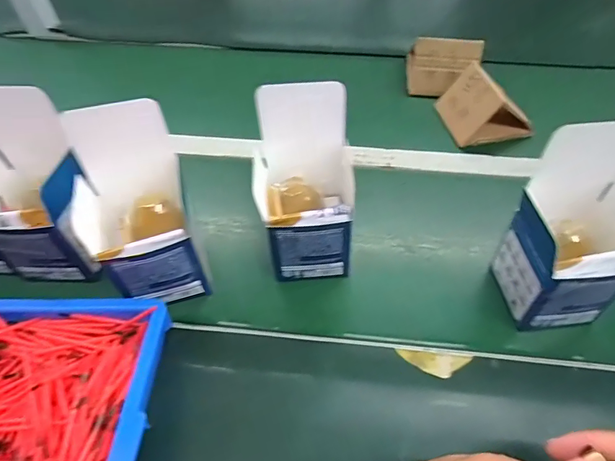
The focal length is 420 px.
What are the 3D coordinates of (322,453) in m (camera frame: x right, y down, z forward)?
(0.014, 0.194, 0.367)

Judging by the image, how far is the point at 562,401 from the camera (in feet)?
1.209

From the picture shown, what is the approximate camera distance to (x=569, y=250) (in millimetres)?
369

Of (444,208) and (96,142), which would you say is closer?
(96,142)

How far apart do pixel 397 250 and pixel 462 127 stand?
0.206m

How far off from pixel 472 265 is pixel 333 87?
0.265 meters

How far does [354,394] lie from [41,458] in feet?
0.812

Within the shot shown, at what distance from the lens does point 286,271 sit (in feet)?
1.452

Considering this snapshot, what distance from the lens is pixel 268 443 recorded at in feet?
1.224

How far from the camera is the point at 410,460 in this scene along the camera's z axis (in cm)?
34.6

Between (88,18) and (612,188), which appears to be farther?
(88,18)

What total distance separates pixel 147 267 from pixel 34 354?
0.372 ft

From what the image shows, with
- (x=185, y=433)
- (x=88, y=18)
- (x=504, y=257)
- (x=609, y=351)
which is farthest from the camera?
(x=88, y=18)

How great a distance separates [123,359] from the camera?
374 millimetres

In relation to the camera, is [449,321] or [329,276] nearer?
[329,276]

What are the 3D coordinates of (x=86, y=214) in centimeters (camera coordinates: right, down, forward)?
(-18.9, -1.4, 37.3)

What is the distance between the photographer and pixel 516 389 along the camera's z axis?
0.373 m

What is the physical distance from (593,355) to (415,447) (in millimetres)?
280

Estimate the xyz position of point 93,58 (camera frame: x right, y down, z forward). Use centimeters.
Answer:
(-42.4, -34.3, 86.2)

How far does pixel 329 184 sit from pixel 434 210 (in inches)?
5.81

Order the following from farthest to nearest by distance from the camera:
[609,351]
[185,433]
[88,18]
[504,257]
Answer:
[88,18]
[609,351]
[504,257]
[185,433]

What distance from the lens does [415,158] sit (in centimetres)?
57.5

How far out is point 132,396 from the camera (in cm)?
33.6
